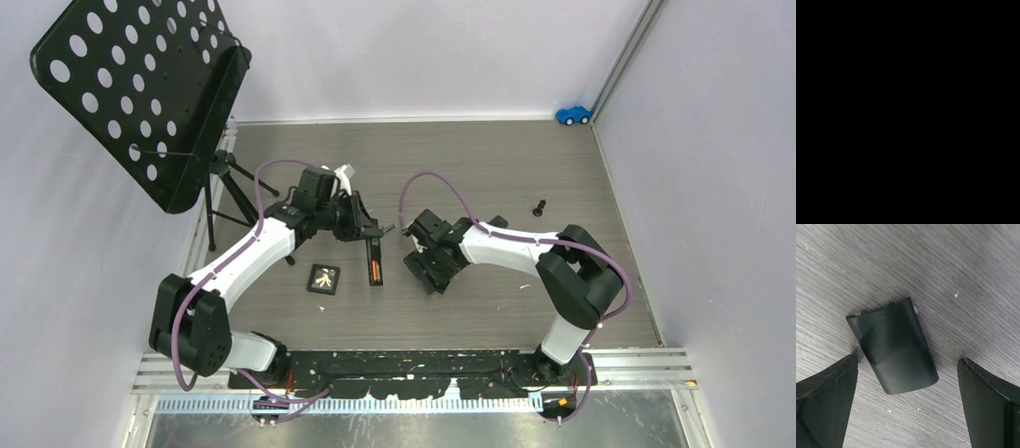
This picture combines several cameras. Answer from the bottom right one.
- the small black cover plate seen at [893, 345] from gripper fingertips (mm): 21
